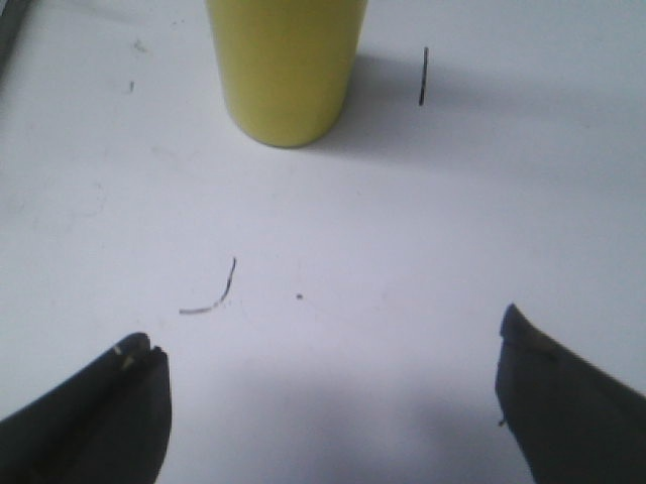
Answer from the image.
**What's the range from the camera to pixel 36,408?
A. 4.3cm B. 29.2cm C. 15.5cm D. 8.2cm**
D.

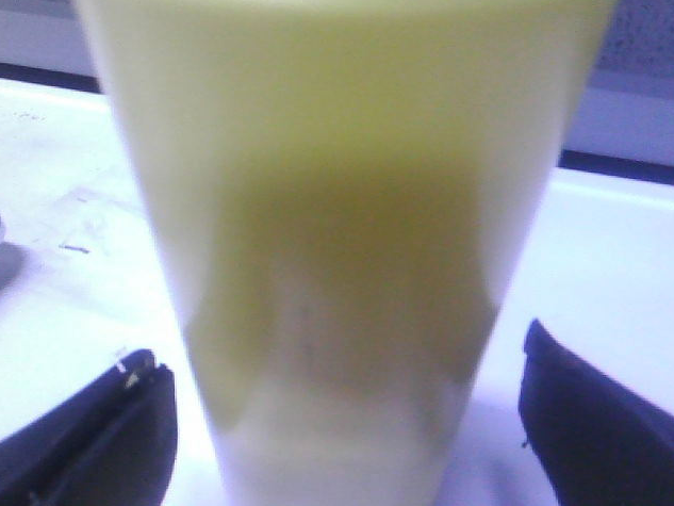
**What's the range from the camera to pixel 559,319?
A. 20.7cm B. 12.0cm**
A.

